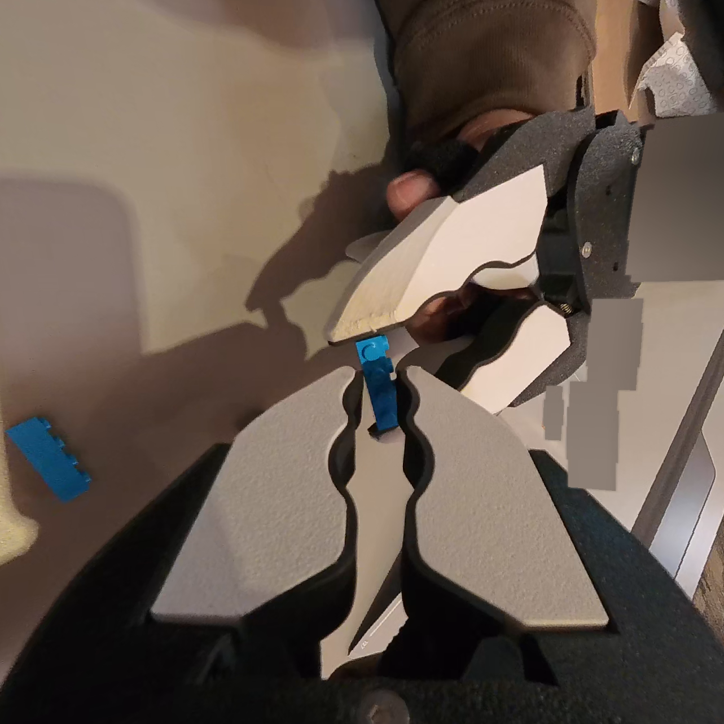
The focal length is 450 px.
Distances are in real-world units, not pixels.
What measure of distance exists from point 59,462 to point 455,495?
155 millimetres

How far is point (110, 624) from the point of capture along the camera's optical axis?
61mm

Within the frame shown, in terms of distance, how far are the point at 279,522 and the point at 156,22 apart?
8.70 inches

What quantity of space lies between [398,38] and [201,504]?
0.893ft

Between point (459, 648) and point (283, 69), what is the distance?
256 mm

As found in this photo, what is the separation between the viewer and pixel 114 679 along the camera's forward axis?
5.4 cm

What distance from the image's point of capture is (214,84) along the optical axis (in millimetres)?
217

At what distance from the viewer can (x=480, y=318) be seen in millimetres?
201

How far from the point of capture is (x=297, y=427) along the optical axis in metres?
0.101

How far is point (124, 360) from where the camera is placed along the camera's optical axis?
0.191 meters

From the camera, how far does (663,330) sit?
0.465m

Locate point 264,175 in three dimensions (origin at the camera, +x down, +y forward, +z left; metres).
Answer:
(-0.087, 0.229, 0.045)

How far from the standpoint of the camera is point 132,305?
19.4cm

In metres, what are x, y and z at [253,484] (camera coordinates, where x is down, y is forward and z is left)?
(0.024, 0.084, 0.020)

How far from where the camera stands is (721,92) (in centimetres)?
42.4

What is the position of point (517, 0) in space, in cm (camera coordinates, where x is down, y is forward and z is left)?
(-16.3, 22.2, -7.3)
